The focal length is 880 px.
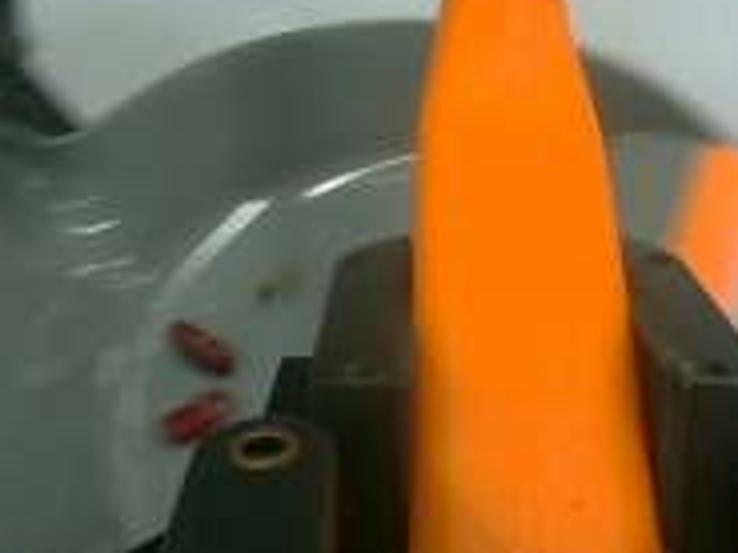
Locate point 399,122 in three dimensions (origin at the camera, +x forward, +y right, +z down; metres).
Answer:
(0.255, 0.009, -0.045)

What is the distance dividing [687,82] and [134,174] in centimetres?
16.1

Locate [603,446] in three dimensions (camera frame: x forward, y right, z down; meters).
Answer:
(0.079, 0.022, 0.016)

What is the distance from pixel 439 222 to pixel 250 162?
0.170 meters

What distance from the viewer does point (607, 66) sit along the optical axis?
249 millimetres

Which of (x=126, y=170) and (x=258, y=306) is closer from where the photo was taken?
(x=258, y=306)

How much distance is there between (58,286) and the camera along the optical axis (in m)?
0.239

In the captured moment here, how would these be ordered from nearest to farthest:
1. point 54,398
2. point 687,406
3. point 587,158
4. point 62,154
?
1. point 687,406
2. point 587,158
3. point 54,398
4. point 62,154

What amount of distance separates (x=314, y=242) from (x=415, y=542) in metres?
0.161

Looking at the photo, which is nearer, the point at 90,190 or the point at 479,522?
the point at 479,522

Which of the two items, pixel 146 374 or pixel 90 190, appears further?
pixel 90 190

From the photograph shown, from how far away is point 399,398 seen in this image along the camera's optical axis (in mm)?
77

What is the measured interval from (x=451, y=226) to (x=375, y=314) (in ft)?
0.045

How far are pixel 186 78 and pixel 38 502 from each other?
124mm

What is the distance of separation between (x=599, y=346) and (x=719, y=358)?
0.48 inches

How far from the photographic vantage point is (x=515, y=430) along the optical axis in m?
0.080

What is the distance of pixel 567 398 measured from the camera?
0.268ft

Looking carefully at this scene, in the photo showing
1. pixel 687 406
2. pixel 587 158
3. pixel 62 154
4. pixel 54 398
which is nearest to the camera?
pixel 687 406

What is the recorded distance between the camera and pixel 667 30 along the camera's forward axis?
0.832 ft

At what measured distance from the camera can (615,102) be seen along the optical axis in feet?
0.790

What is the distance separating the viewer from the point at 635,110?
0.237 m

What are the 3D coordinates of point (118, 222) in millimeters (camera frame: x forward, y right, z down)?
(254, -71, -16)

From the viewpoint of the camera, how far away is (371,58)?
0.253 meters
